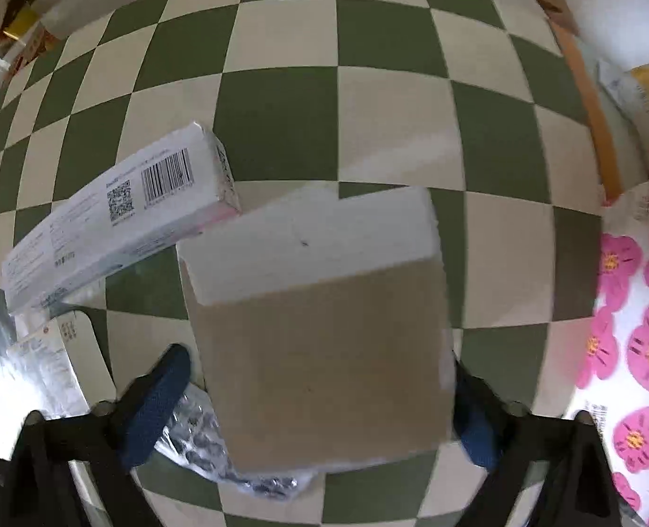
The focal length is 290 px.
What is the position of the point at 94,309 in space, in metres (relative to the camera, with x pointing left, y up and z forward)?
(0.160, -0.032, 0.154)

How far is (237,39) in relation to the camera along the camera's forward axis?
15.5 centimetres

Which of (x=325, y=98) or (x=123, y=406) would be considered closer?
(x=123, y=406)

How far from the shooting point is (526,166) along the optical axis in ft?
0.51

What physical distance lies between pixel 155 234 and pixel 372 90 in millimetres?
151

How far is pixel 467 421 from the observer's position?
0.07m

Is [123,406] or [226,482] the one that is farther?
[226,482]

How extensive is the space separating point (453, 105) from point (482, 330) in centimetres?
14.2

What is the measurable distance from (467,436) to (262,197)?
147mm

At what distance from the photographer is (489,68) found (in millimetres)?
155

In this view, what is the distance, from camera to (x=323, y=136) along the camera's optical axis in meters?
0.15

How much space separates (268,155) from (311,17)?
11.9 cm

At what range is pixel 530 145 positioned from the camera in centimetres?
15.5

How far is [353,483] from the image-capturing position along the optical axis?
155 millimetres

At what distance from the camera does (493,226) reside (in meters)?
0.15

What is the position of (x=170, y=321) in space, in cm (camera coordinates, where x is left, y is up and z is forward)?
(9.1, -3.5, 15.4)

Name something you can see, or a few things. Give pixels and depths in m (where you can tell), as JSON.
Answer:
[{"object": "checkered bench", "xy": [282, 100], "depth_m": 0.155}, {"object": "open carton", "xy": [325, 336]}]

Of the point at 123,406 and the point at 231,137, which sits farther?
the point at 231,137
